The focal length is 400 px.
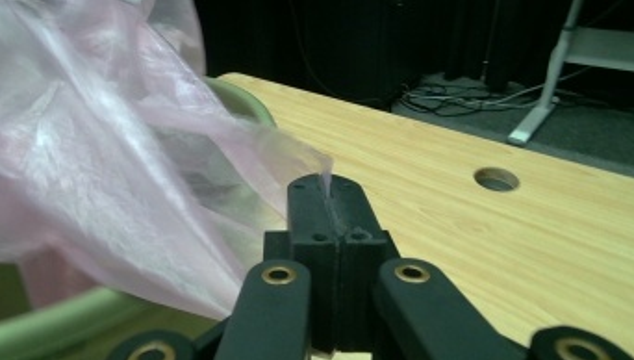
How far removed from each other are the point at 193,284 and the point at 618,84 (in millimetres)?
2329

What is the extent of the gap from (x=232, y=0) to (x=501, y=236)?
60.90 inches

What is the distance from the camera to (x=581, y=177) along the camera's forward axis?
48.6cm

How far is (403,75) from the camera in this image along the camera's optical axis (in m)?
2.010

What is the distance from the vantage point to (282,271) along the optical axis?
71mm

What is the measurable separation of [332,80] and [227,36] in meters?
0.503

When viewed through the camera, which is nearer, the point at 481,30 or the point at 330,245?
the point at 330,245

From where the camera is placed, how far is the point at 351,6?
64.44 inches

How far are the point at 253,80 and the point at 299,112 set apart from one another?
0.171 m

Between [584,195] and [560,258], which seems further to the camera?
[584,195]

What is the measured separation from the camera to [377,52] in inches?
68.13

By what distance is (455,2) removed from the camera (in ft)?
6.806

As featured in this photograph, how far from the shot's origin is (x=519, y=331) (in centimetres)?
32.8

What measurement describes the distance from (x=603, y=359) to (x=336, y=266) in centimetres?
4.2

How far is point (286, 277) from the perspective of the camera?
7.1 cm

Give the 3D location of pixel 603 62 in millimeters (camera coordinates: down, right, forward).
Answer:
(-486, 1178, 1737)

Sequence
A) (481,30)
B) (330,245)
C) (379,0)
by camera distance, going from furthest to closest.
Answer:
1. (481,30)
2. (379,0)
3. (330,245)

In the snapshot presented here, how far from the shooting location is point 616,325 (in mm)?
331

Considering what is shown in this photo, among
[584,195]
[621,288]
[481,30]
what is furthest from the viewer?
[481,30]

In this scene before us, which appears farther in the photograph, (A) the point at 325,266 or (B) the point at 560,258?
(B) the point at 560,258

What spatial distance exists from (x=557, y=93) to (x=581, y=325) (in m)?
1.977

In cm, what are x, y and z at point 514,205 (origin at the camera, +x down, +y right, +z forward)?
(2.7, 21.2, 45.0)

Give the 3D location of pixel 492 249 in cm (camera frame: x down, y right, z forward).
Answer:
(6.7, 16.7, 39.9)
